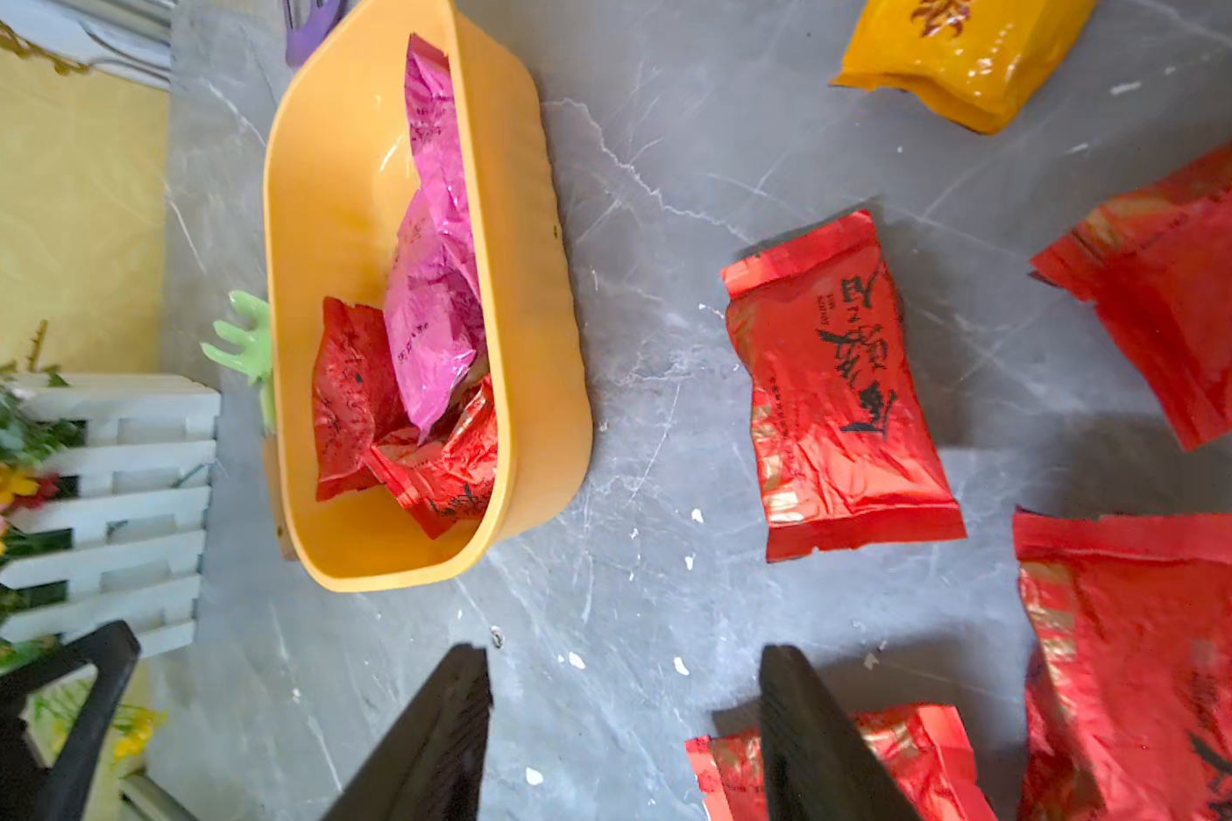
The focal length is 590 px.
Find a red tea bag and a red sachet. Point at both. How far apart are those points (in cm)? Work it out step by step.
Red tea bag: at (913, 736), depth ≈ 16.3 cm
Red sachet: at (854, 487), depth ≈ 17.1 cm
Difference in the image plane ≈ 6.4 cm
Depth difference = 17.1 - 16.3 = 0.8 cm
Straight-line distance = sqrt(difference in the image plane^2 + depth difference^2) = sqrt(6.4^2 + 0.8^2) = 6.4 cm
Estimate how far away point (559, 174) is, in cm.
28.5
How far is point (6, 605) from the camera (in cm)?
40.4
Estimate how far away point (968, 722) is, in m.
0.177
